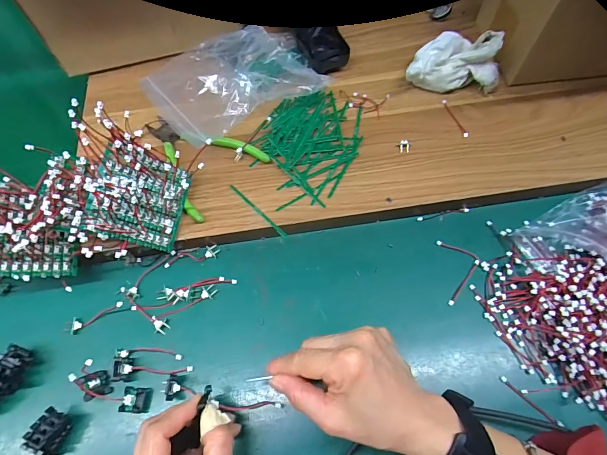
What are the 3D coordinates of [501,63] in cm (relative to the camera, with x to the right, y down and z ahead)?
(24.3, -20.1, 44.9)

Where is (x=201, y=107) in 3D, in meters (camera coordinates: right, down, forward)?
(-0.119, -0.140, 0.428)

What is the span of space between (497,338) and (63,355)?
1.356ft

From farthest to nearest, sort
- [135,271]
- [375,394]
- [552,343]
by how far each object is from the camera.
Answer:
[135,271]
[552,343]
[375,394]

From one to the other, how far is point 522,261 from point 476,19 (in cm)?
33.6

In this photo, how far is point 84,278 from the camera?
1.242 ft

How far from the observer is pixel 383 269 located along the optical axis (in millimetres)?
379

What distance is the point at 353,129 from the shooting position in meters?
0.423

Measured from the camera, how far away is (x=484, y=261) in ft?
1.233

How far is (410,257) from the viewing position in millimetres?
384

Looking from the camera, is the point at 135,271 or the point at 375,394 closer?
the point at 375,394

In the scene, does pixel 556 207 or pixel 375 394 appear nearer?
pixel 375 394

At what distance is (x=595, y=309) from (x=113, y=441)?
1.450 feet

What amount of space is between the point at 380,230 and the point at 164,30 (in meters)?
0.369

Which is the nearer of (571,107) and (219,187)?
(219,187)

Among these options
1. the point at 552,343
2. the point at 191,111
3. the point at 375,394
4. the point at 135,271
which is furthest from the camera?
the point at 191,111

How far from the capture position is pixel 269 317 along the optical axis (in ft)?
1.177

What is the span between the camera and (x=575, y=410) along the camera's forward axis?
325 mm

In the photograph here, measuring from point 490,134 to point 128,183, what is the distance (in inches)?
15.23

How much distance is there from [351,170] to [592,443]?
30.2cm

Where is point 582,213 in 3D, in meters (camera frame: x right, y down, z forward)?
(0.300, -0.015, 0.395)

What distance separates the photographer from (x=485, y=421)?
31.8cm

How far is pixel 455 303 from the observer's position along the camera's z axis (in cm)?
36.5
